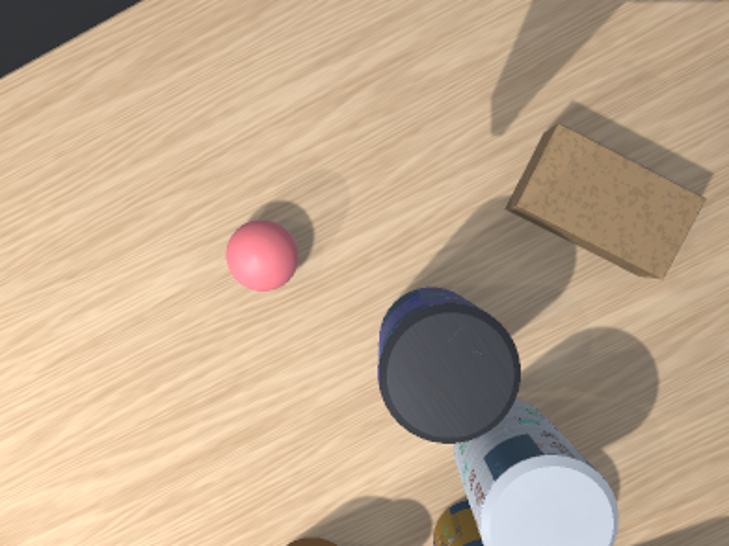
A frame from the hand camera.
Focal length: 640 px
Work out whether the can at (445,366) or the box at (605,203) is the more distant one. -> the box
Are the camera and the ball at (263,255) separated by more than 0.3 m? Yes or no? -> yes
